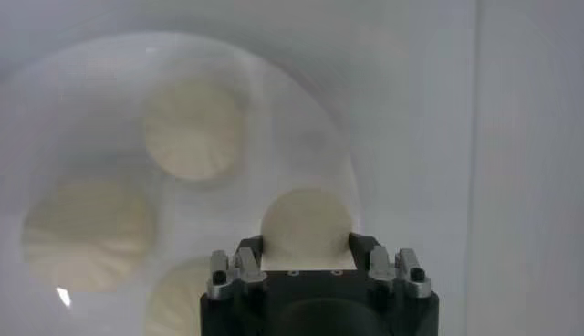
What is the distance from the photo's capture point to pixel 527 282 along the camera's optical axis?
1.293ft

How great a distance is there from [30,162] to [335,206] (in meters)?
0.22

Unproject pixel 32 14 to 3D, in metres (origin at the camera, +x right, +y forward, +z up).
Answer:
(-0.189, 0.216, 0.113)

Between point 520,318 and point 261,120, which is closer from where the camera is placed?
point 261,120

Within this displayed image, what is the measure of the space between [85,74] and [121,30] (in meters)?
0.05

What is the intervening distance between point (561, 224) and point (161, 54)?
533 mm

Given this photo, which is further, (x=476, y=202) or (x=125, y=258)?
(x=476, y=202)

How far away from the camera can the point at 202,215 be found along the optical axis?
25.8 centimetres

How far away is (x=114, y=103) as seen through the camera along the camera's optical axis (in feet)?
0.75

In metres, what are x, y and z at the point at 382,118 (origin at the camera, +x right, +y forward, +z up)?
(0.093, 0.323, 0.057)

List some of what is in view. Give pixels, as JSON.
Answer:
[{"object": "bun", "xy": [307, 214]}]

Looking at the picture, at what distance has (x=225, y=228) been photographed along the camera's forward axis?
0.27 m

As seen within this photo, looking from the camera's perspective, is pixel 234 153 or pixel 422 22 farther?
pixel 422 22

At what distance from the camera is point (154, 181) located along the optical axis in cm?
24.3

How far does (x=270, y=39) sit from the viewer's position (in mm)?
279

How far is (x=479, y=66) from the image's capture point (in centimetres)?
36.1

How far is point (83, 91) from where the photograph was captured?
0.22m

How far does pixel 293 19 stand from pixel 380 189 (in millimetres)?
192
